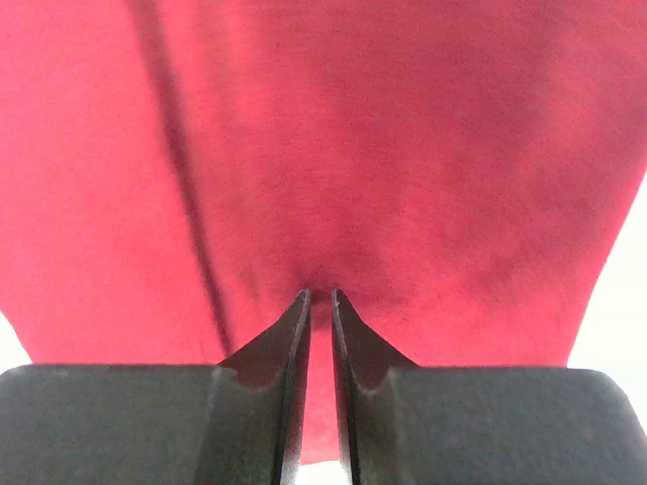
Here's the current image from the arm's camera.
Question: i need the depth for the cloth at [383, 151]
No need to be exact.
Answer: 12 cm.

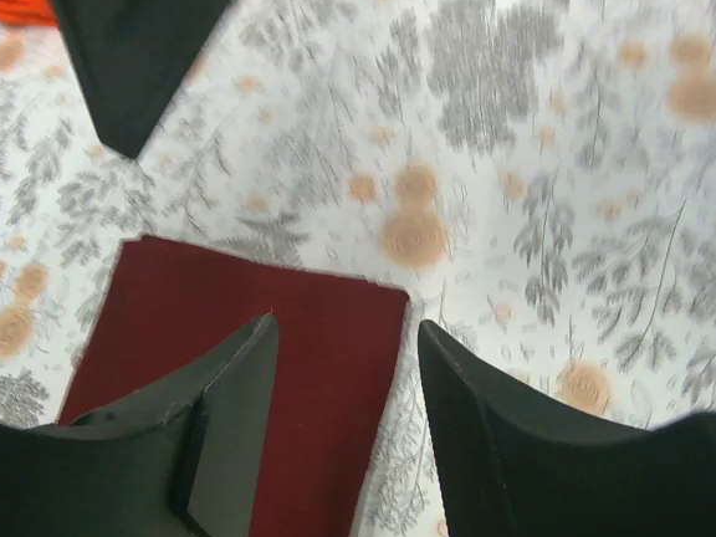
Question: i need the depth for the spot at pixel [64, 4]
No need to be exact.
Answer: 12 cm.

